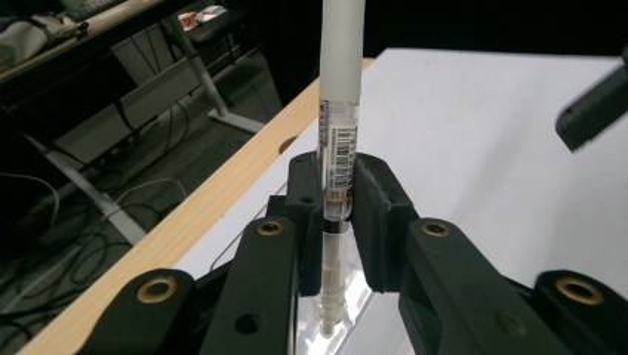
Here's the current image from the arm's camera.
Input: Which is the far one, point (557, 142) or point (271, 107)?
[A] point (557, 142) [B] point (271, 107)
Output: B
Input: How far off is point (271, 107) from point (86, 36)?
[A] 40 in [B] 71 in
Output: A
Input: Seen from the camera, which is farther off, point (135, 154) or point (86, 36)?
[A] point (86, 36) [B] point (135, 154)
Output: B
Input: What's farther from the viewpoint: point (113, 253) or point (307, 164)?
[A] point (113, 253) [B] point (307, 164)
Output: A
Input: Find the depth of point (508, 258).
[A] 10 in [B] 15 in
Output: A
